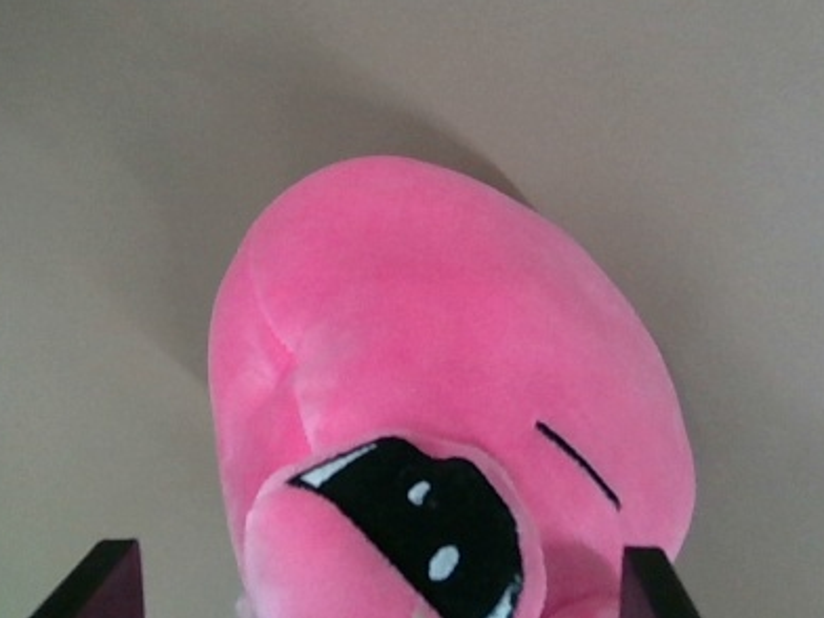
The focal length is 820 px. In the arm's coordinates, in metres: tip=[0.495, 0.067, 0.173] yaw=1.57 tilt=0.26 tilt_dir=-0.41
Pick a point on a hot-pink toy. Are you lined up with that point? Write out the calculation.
Hot-pink toy: at (450, 436)
Where the gripper would land: (390, 562)
Gap right in the picture ≈ 0.010 m
Gap up in the picture ≈ 0.010 m
Picture right, in the arm's axes = (cos(yaw), sin(yaw)) = (cos(1.57), sin(1.57)) = (0.001, 1.000)
Picture up, in the arm's axes = (-sin(yaw), cos(yaw)) = (-1.000, 0.001)
Move = gap right × picture right + gap up × picture up = 0.010 × (0.001, 1.000) + 0.010 × (-1.000, 0.001) = (-0.010, 0.010) m
Target = tip + move = (0.495, 0.067) + (-0.010, 0.010) = (0.485, 0.077) m
Distance to move = √((-0.010)² + 0.010²) = 0.014 m
Lined up (within 0.02 m)? 0.014 < 0.02, so yes
